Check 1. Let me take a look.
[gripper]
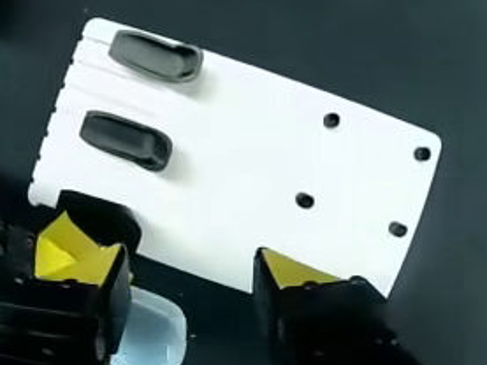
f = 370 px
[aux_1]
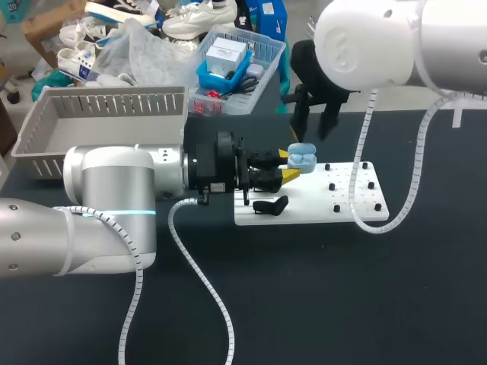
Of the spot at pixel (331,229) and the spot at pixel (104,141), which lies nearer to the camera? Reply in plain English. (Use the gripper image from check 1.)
From the camera's viewpoint, the closer of the spot at pixel (331,229) and the spot at pixel (104,141) is the spot at pixel (104,141).
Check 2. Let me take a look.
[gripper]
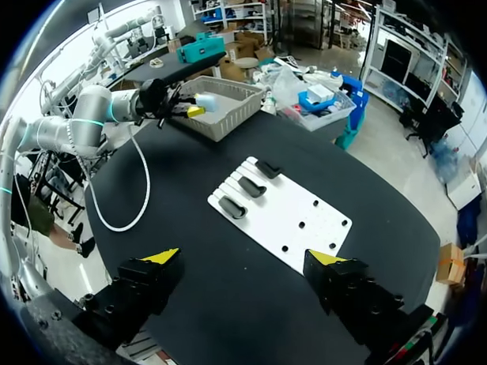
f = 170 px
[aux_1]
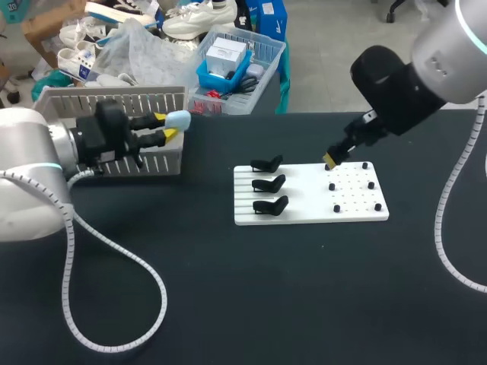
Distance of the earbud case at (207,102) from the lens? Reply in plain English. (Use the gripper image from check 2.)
The camera sees the earbud case at (207,102) at a depth of 13.2 in.
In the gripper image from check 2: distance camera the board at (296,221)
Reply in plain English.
The range from the camera to the board at (296,221) is 12.8 in.
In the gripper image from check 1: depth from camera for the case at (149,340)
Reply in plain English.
From where the picture was taken, the case at (149,340) is about 4.4 in away.
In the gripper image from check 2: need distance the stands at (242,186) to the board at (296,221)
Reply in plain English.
In the real scene, the stands at (242,186) and the board at (296,221) are separated by 5.3 in, point to point.
